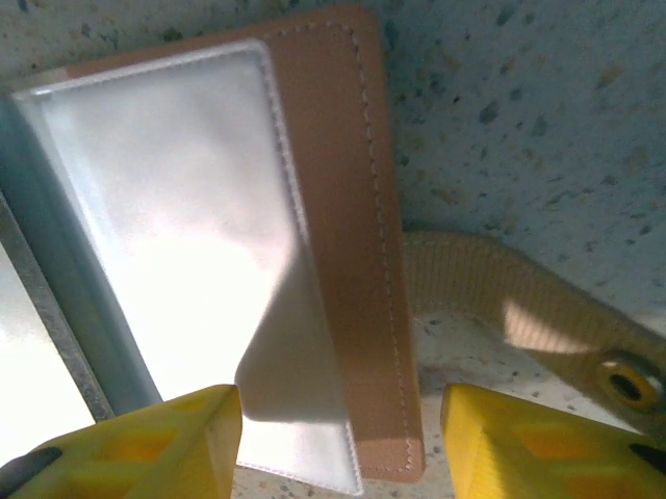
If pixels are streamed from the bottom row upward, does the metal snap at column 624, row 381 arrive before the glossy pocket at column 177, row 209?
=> Yes
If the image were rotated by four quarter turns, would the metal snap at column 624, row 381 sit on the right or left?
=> Right
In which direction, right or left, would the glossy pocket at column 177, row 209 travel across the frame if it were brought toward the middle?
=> Right
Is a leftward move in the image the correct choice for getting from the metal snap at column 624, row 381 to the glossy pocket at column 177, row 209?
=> Yes
